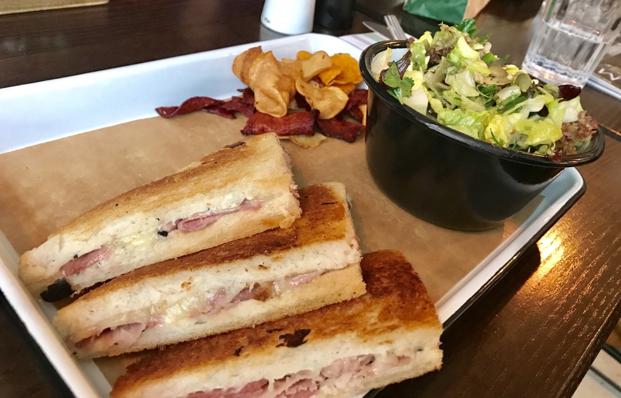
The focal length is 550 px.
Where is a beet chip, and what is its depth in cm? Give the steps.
Location: (281, 124)
Endpoints: (244, 126), (314, 123)
Span in pixels = sqrt((314 - 244)^2 + (126 - 123)^2) = 70 px
True span ≈ 4.1 cm
Distance from the camera = focal length * true span / span in pixels = 550 * 4.1 / 70 = 32.2 cm
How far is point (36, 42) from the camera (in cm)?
33.5
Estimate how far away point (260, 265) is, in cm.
22.0
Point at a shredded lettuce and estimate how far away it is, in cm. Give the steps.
Location: (480, 91)
Endpoints: (379, 54), (587, 140)
Span in pixels = sqrt((587 - 379)^2 + (140 - 54)^2) = 225 px
True span ≈ 10.6 cm
Distance from the camera = focal length * true span / span in pixels = 550 * 10.6 / 225 = 25.9 cm
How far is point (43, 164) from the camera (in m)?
0.277
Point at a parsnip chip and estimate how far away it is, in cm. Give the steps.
Location: (267, 79)
Endpoints: (244, 51), (288, 104)
Span in pixels = sqrt((288 - 244)^2 + (104 - 51)^2) = 69 px
True span ≈ 4.1 cm
Distance from the camera = focal length * true span / span in pixels = 550 * 4.1 / 69 = 32.7 cm
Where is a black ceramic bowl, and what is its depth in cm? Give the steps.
Location: (451, 163)
Endpoints: (367, 129), (533, 196)
Span in pixels = sqrt((533 - 367)^2 + (196 - 129)^2) = 179 px
True span ≈ 8.6 cm
Distance from the camera = focal length * true span / span in pixels = 550 * 8.6 / 179 = 26.4 cm
